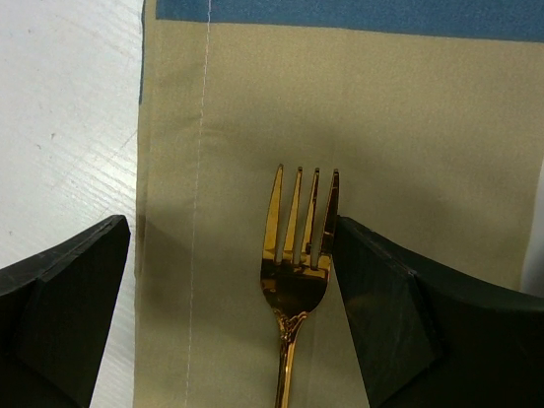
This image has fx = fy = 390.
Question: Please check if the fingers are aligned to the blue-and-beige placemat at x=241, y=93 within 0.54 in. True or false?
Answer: False

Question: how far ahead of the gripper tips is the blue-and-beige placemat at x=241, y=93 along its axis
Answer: 1.5 in

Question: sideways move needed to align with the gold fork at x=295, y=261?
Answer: 1.0 in right

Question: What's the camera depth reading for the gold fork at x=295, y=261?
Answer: 5.9 in

